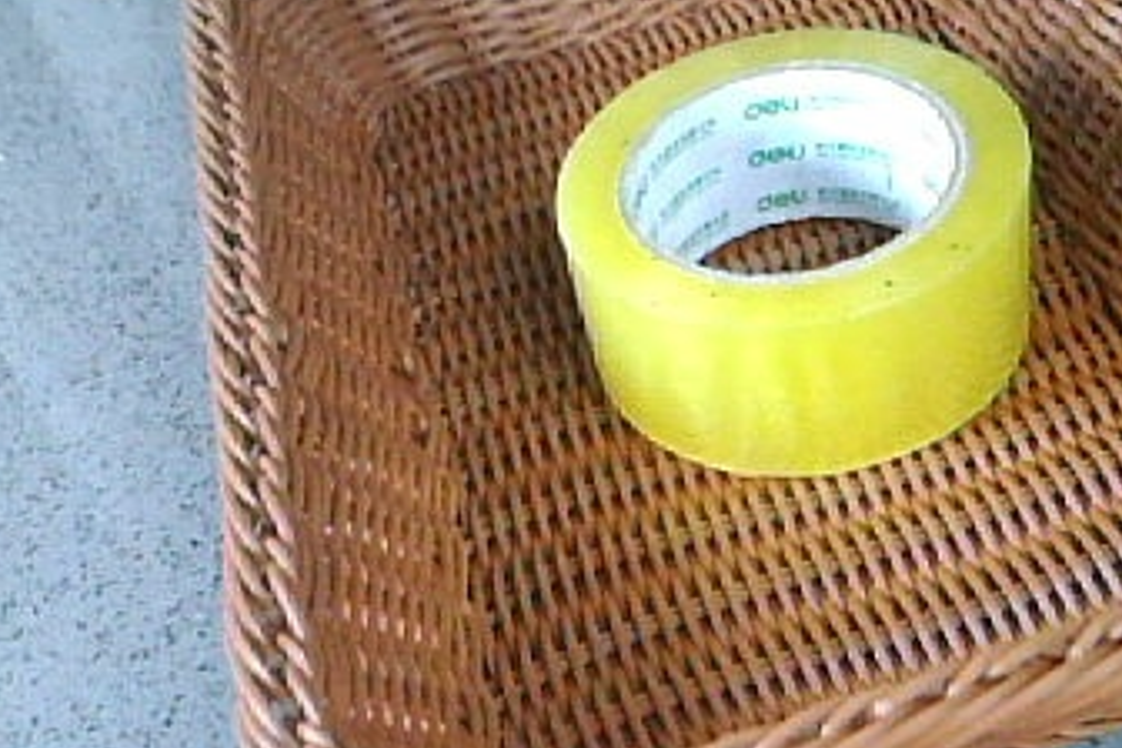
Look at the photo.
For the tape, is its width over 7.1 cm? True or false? True
